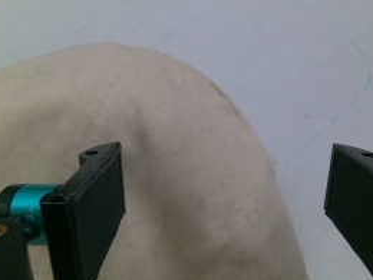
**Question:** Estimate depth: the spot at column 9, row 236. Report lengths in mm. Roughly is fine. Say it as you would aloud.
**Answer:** Sixty-one millimetres.

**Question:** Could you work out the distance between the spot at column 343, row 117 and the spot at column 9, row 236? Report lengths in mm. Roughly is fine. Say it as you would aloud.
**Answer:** One hundred eighty-six millimetres.

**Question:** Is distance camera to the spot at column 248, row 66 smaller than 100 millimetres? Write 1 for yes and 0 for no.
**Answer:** 0

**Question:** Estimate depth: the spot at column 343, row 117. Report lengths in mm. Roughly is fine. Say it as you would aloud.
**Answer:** One hundred eighty-nine millimetres.

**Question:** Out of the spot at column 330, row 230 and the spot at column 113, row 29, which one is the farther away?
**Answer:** The spot at column 113, row 29.

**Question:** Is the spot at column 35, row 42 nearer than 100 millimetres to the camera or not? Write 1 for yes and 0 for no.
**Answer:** 0

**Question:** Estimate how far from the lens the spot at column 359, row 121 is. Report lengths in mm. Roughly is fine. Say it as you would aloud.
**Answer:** One hundred eighty-eight millimetres.

